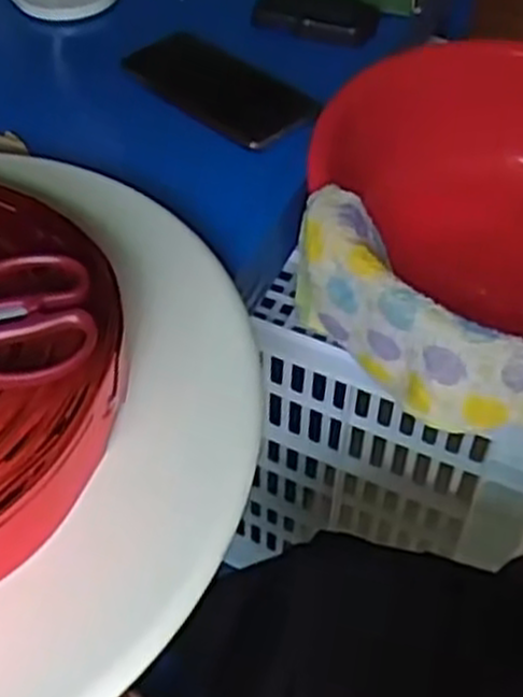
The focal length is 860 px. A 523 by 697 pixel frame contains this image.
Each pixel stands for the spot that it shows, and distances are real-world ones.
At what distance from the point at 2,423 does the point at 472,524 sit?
1.466ft

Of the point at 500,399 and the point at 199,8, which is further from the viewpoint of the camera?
the point at 199,8

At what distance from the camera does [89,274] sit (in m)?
0.444

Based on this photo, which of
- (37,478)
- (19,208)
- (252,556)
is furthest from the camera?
(252,556)

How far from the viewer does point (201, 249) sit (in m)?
0.535

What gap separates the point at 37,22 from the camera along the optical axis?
0.786 m

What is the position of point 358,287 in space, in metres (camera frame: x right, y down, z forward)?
(0.062, -0.040, 0.548)

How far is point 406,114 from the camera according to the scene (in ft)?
2.374

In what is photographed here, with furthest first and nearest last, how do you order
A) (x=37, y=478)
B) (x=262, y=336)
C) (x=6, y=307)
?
(x=262, y=336)
(x=6, y=307)
(x=37, y=478)

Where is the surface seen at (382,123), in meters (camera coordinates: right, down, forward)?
(0.105, -0.197, 0.731)

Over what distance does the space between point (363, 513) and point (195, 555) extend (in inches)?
15.48

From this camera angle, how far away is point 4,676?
14.72 inches

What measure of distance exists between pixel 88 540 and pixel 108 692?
66 millimetres

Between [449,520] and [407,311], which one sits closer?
[407,311]

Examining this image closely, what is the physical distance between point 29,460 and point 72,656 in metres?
0.085

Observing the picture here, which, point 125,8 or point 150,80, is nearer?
point 150,80

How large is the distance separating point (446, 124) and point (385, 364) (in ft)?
0.834

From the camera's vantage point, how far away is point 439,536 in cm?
75.5

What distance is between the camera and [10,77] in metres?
0.832

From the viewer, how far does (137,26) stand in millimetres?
788

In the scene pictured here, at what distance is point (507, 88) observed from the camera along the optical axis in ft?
2.340

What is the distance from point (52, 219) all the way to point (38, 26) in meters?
0.394

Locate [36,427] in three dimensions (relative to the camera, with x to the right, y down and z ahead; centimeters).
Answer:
(-10.4, 3.6, 39.8)
